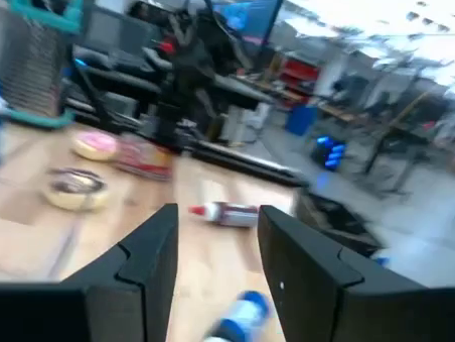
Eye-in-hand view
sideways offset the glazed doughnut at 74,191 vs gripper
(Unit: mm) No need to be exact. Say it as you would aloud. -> One hundred fifty-four millimetres left
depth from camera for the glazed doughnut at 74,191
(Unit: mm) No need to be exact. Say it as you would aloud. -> Four hundred ten millimetres
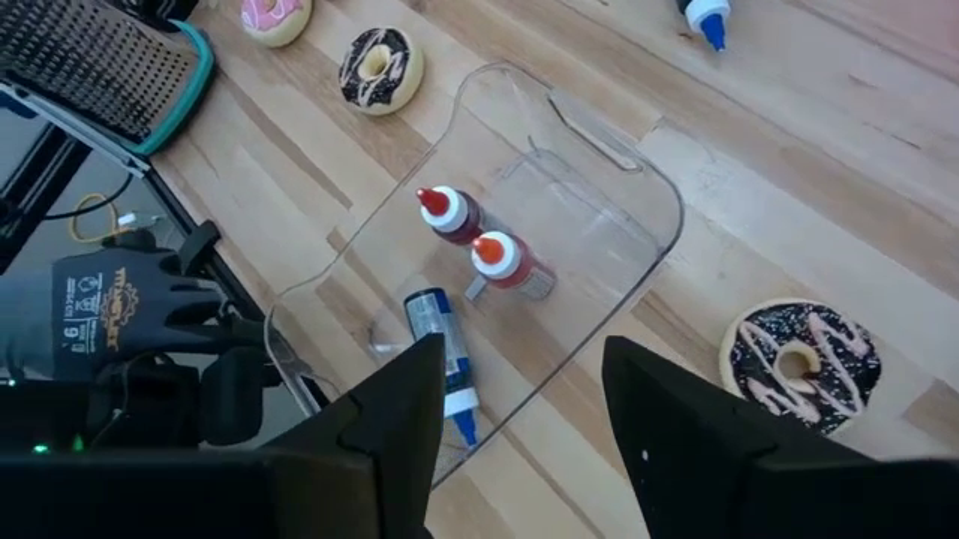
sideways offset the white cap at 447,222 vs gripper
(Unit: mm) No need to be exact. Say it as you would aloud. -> Thirty-two millimetres left
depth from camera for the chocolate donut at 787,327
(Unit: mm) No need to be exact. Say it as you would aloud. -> Two hundred ninety-five millimetres
